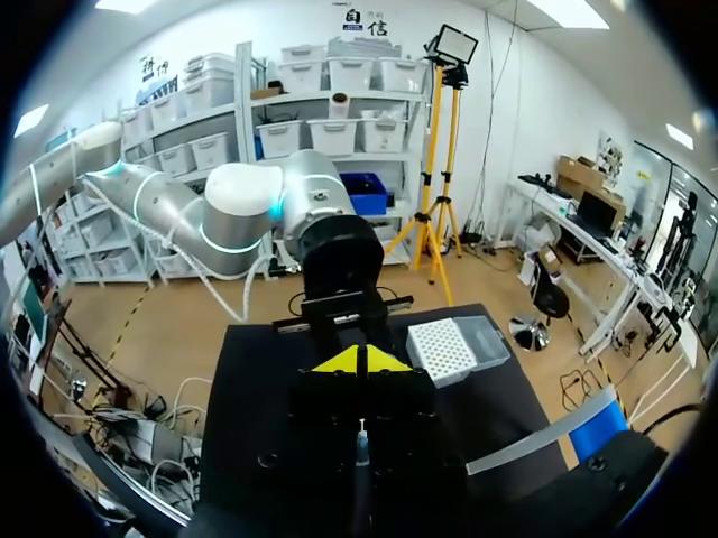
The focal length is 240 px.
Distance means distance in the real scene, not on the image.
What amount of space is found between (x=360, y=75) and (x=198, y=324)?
6.680 ft

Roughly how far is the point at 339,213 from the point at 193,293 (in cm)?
206.4

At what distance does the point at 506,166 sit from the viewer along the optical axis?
2.053 metres

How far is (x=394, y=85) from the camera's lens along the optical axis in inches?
45.43

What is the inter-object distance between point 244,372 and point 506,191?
269.9 centimetres

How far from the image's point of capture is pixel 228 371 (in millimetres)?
417

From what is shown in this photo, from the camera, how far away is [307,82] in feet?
3.718

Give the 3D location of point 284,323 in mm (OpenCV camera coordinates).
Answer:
(-70, 55, 198)

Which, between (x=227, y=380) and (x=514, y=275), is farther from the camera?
(x=514, y=275)

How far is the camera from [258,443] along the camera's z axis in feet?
0.983

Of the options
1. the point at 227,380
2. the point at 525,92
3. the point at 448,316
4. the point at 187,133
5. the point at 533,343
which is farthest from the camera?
the point at 525,92

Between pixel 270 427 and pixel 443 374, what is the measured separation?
33.1 cm

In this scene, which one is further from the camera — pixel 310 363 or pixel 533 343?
pixel 533 343

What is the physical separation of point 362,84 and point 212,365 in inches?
78.09

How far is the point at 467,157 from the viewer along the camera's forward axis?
1965 mm

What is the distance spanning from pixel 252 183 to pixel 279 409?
0.393m

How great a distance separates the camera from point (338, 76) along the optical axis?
111.2cm

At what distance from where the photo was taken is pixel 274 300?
167.0 centimetres

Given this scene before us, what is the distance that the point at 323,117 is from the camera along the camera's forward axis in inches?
61.19

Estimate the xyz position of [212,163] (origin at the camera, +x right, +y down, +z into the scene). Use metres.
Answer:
(-1.031, -0.674, 1.277)

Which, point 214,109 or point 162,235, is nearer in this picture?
point 162,235

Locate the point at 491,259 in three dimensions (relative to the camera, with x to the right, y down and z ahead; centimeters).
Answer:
(129.7, -2.3, 215.2)

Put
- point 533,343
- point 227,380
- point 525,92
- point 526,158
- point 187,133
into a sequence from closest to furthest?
point 227,380 → point 533,343 → point 187,133 → point 525,92 → point 526,158
